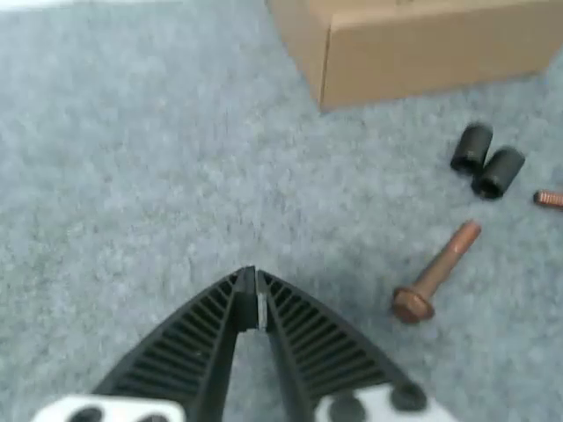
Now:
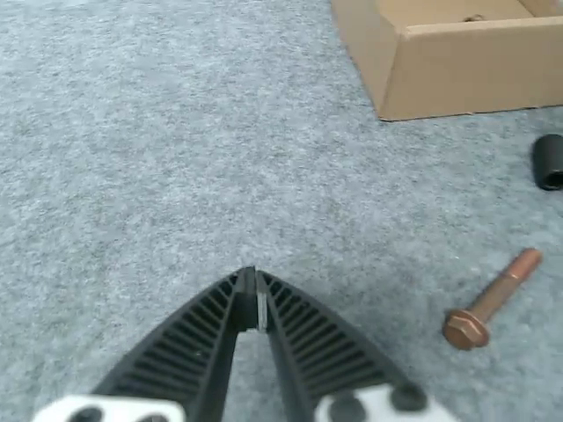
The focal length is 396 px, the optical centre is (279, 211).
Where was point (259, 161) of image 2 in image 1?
[202, 159]
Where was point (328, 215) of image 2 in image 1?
[275, 207]
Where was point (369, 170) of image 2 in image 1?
[313, 159]
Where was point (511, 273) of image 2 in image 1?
[453, 247]
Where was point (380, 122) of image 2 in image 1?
[320, 111]
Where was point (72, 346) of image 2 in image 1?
[16, 364]
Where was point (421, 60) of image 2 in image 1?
[353, 47]
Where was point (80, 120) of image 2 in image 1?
[12, 132]
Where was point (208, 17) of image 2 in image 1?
[141, 18]
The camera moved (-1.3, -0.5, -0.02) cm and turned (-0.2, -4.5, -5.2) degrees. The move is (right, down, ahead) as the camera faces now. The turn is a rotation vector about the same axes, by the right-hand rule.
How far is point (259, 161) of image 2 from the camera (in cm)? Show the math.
Match in image 1: (202, 159)
Lens distortion: small
With the camera's turn undone = (202, 159) rotated by (0.2, 4.5, 5.2) degrees = (239, 153)
Disparity in x = 239 - 259 = -20 px
Pixels from centre = 239 - 279 = -40 px
Depth = (focal length · move right - pixels from centre · move ahead) / disparity = (396 · (-1.3) - (-40) · (-0.02)) / (-20) = (-514.8 - 0.8) / (-20) = -515.6 / (-20) = 25.8 cm
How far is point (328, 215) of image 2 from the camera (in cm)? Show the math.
Match in image 1: (275, 207)
Lens distortion: small
With the camera's turn undone = (275, 207) rotated by (0.2, 4.5, 5.2) degrees = (307, 207)
Disparity in x = 307 - 328 = -21 px
Pixels from centre = 307 - 279 = 28 px
Depth = (focal length · move right - pixels from centre · move ahead) / disparity = (396 · (-1.3) - 28 · (-0.02)) / (-21) = (-514.8 - (-0.56)) / (-21) = -514.24 / (-21) = 24.5 cm
